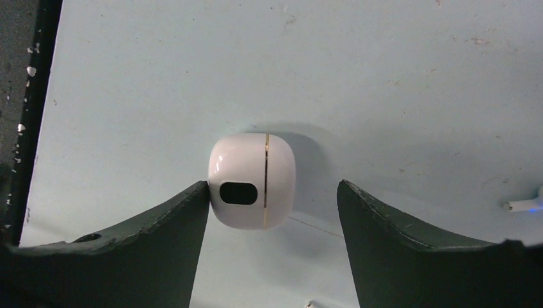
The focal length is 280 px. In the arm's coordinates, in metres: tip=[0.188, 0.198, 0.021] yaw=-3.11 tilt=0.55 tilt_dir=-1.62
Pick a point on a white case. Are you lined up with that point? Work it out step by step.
White case: at (250, 183)
Where the gripper would land: (272, 186)
Offset right in the image: about -0.012 m
Offset up in the image: about 0.008 m
Image right, in the arm's axes = (cos(yaw), sin(yaw)) = (cos(-3.11), sin(-3.11)) = (-1.000, -0.032)
Image up, in the arm's axes = (-sin(yaw), cos(yaw)) = (0.032, -1.000)
Move = offset right * image right + offset up * image up = -0.012 * (-1.000, -0.032) + 0.008 * (0.032, -1.000) = (0.012, -0.008) m
Goal = tip + move = (0.188, 0.198) + (0.012, -0.008) = (0.200, 0.190) m
Length of the move = sqrt(0.012^2 + (-0.008)^2) = 0.014 m
Lined up (within 0.02 m)? 0.014 < 0.02, so yes
